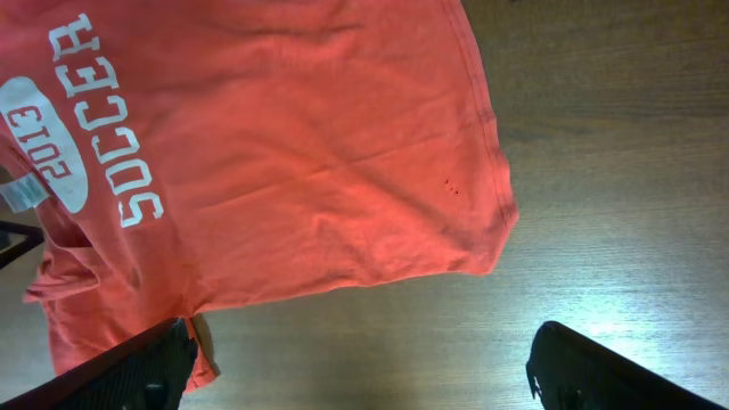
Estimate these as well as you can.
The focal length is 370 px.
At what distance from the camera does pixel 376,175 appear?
0.359 metres.
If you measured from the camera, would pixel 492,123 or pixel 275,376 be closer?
Pixel 492,123.
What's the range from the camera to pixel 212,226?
0.389 metres.
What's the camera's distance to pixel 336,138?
0.359 metres.
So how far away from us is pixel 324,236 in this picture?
0.374 metres.
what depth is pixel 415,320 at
0.374 metres.
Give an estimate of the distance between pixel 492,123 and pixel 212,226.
0.299 metres.
